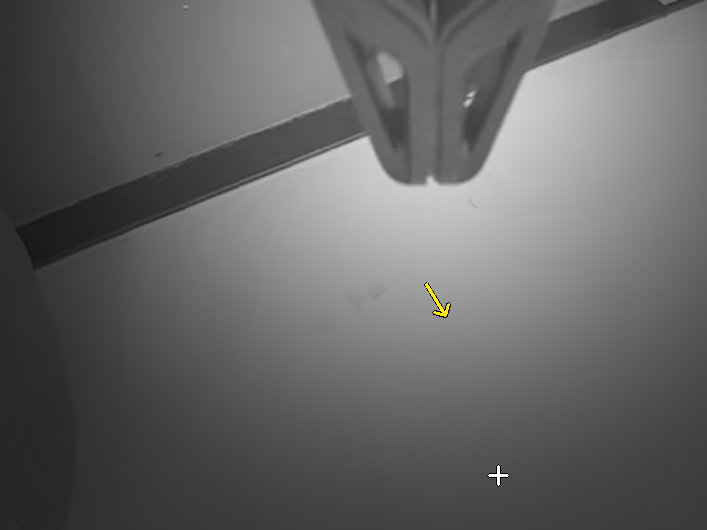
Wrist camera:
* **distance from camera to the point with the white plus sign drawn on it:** 23.5 in
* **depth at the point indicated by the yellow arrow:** 26.4 in
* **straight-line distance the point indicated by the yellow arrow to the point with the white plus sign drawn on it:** 5.3 in
